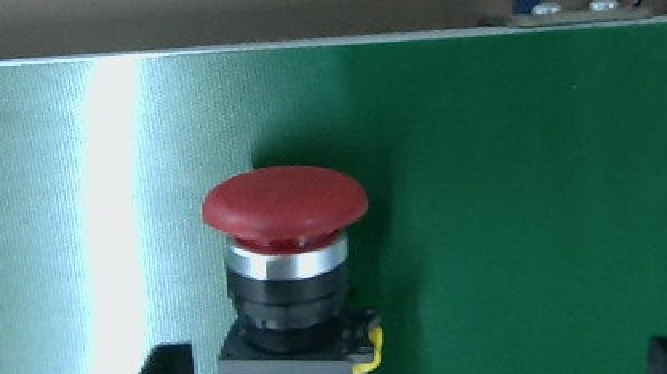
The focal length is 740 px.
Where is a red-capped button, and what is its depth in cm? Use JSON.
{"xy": [274, 208], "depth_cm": 17.2}
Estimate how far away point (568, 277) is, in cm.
19.5
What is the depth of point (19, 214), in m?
0.205
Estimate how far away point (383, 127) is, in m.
0.194
